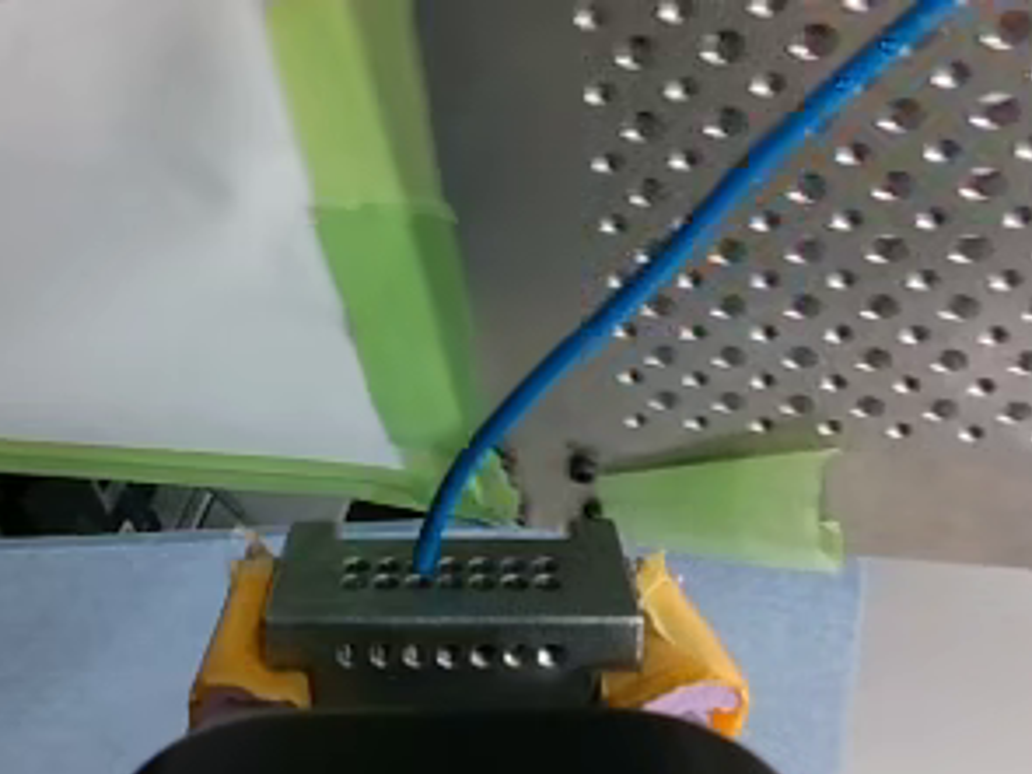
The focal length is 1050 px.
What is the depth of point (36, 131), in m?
0.328
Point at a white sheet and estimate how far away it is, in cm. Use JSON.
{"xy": [15, 162], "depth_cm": 34.2}
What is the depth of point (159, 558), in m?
0.447
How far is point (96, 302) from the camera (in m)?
0.381
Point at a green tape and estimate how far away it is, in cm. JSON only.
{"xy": [732, 509], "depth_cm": 36.1}
